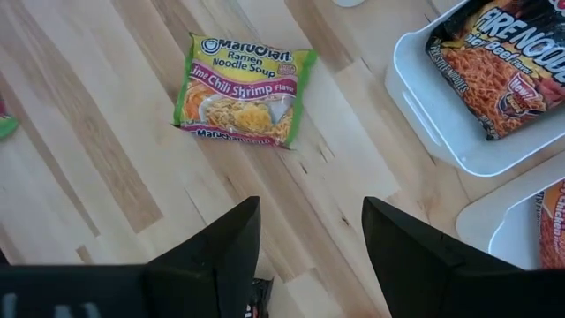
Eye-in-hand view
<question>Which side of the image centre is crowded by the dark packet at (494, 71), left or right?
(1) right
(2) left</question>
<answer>(1) right</answer>
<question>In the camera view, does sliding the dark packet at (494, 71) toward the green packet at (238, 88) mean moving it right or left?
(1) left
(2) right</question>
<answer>(1) left</answer>
